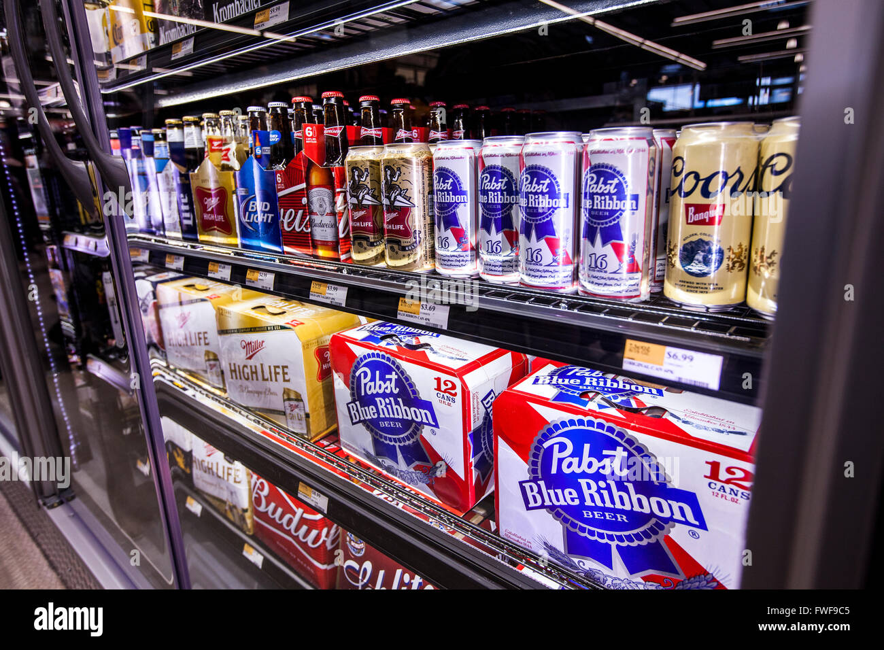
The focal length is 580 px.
For this image, determine the depth of the blue and white can seen at (618, 213). Answer in cm. Format: JSON
Answer: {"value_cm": 52.5}
In this image, is the blue and white can seen at (618, 213) narrower than 10 cm? Format: JSON
Answer: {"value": true}
What's the depth of the gold beer can seen at (771, 214) in this frame (cm)? Format: JSON
Answer: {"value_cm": 46.1}
The gold beer can seen at (771, 214) — how long is it (cm)? Format: JSON
Answer: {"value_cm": 15.6}
